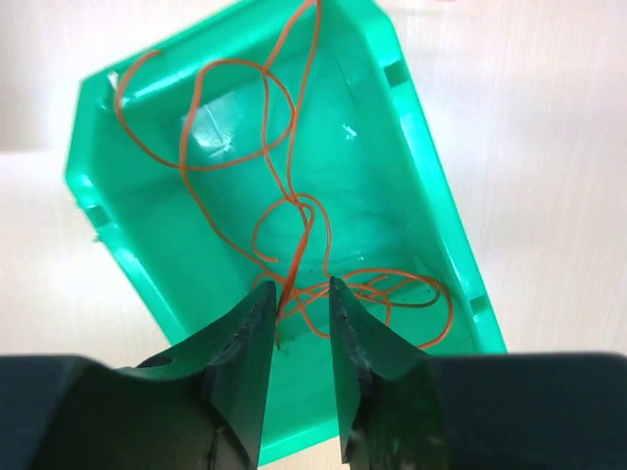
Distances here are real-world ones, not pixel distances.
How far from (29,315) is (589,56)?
347 millimetres

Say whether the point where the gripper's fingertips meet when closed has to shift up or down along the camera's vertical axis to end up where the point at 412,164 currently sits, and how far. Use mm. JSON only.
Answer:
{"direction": "up", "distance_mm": 45}

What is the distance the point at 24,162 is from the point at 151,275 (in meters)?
0.122

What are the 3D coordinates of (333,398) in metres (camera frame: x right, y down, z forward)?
(0.008, 0.070, 0.168)

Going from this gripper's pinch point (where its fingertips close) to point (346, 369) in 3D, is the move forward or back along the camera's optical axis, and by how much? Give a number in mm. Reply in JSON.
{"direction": "back", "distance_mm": 73}

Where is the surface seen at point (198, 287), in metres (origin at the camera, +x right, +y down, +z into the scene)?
(-0.054, 0.023, 0.178)

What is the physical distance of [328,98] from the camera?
200 millimetres

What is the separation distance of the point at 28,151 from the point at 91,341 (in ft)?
0.380

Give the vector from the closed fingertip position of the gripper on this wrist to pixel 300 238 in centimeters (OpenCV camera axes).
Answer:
(-0.4, -1.9, 7.2)

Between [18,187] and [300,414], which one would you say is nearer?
[300,414]

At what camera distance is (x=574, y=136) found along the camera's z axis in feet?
0.692

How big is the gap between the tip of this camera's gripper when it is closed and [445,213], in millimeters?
60

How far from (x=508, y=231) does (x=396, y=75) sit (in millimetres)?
140

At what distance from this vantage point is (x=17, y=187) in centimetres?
20.9

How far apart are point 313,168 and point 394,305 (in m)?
0.091

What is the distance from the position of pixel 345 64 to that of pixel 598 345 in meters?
0.239

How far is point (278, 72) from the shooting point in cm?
19.6

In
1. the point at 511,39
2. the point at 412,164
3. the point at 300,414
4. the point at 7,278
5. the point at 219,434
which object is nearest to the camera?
the point at 219,434

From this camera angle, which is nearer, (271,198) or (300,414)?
(300,414)

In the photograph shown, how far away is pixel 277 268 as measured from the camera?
0.744 ft

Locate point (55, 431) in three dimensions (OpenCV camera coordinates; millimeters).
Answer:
(-21, 15, 31)

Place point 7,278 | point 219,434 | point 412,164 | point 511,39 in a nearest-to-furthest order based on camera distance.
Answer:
point 219,434 → point 412,164 → point 511,39 → point 7,278

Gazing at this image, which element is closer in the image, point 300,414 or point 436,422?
point 436,422

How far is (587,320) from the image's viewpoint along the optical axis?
0.244m

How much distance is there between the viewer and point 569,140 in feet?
0.694

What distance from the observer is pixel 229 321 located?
0.100 metres

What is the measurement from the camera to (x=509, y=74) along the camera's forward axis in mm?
201
